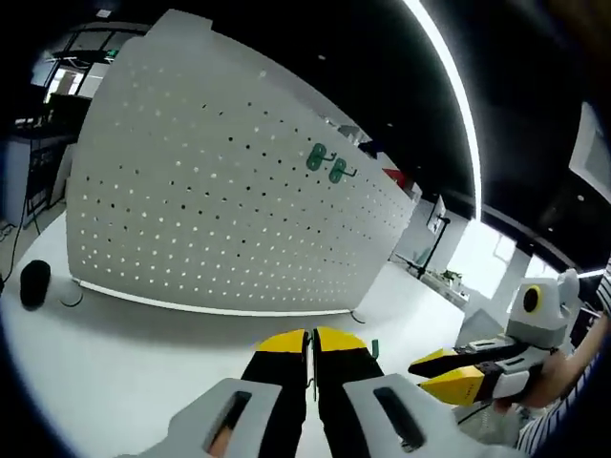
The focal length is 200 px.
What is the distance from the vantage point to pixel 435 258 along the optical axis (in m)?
4.304

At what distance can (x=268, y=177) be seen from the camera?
274 millimetres

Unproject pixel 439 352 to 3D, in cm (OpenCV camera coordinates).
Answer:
(11.7, 10.3, 12.7)

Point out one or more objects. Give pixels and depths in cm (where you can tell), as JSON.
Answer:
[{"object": "table", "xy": [144, 354]}, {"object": "white perforated mounting board", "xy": [220, 192], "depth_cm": 24.6}]

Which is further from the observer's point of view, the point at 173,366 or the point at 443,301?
the point at 443,301

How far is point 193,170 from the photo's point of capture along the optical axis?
215mm

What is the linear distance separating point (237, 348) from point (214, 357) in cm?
4.7

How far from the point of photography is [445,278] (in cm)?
290.2

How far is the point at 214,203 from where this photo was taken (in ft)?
0.816

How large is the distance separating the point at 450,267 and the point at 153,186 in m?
5.369

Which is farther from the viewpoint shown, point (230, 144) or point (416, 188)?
point (416, 188)

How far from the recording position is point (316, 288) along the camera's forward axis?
0.438 meters

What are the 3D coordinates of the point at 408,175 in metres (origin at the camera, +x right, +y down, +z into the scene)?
(2.377, -1.419, 4.196)

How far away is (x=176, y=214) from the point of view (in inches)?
8.86

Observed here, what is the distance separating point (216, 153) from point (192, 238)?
12.0 cm

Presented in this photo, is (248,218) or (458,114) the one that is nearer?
(248,218)

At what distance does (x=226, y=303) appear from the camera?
1.077 ft

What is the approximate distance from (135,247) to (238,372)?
230mm
